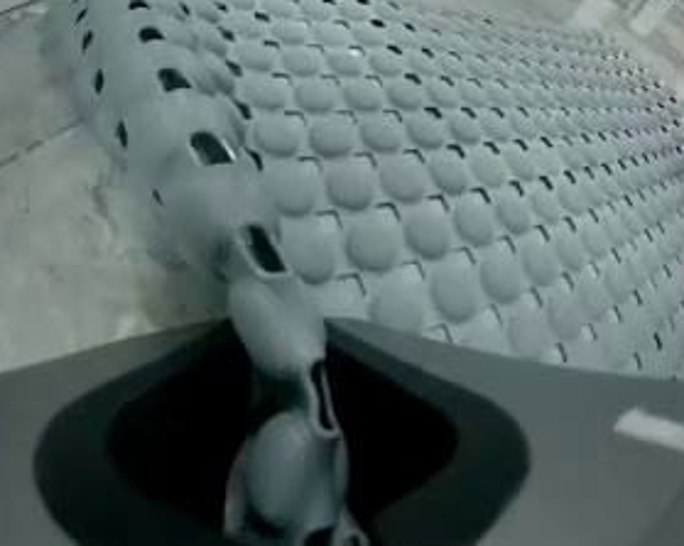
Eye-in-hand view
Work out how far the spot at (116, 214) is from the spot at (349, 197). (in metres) 0.087 meters
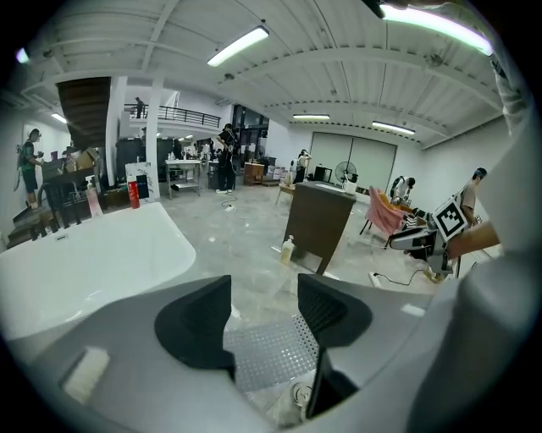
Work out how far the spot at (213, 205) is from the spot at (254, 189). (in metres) 1.851 meters
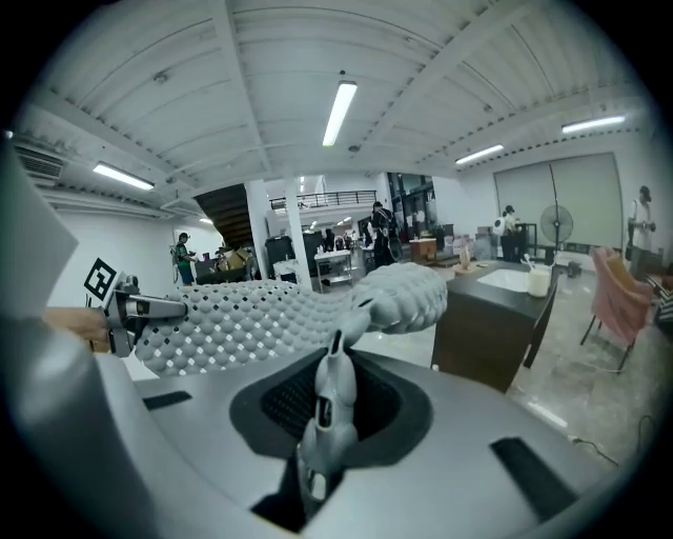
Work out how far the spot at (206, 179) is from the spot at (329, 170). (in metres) 2.758 meters
